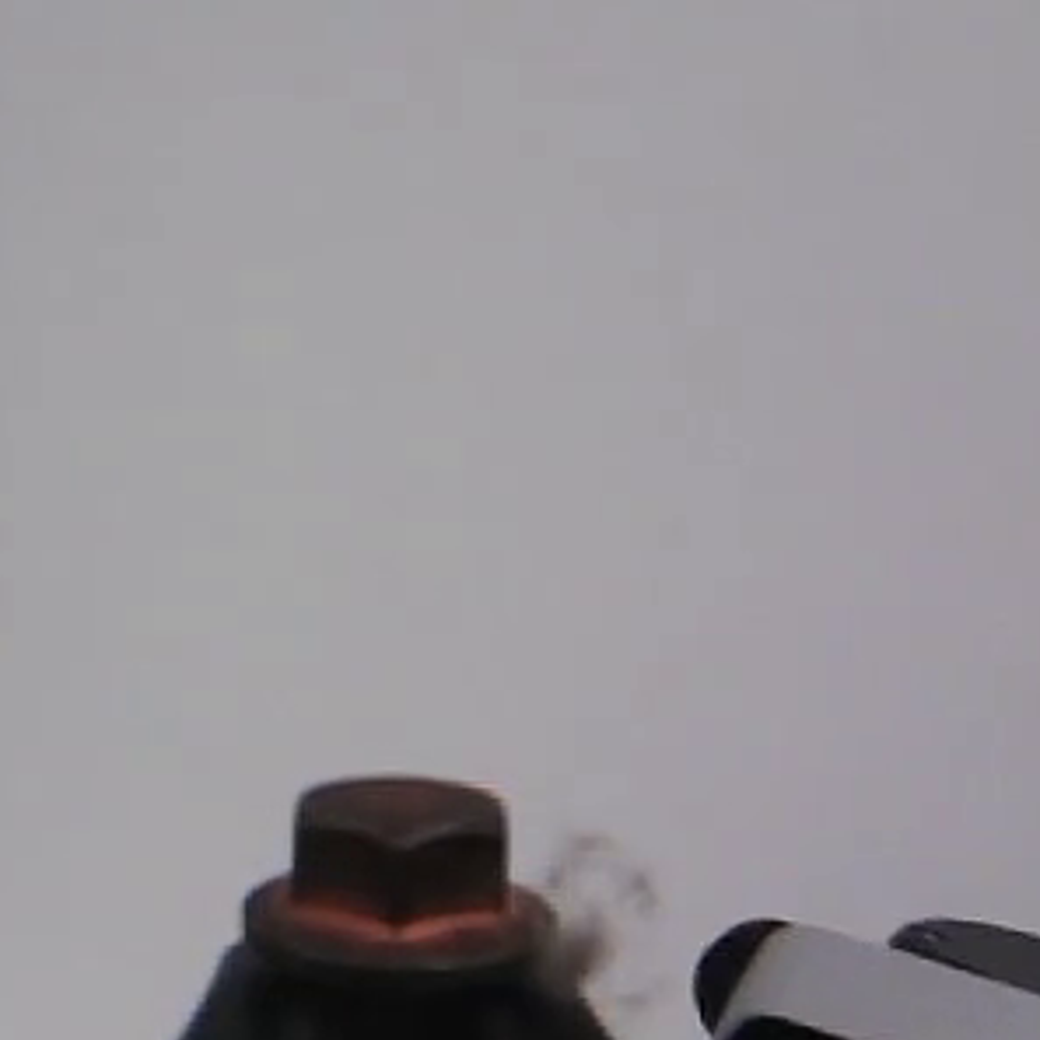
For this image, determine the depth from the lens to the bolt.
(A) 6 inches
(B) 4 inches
B
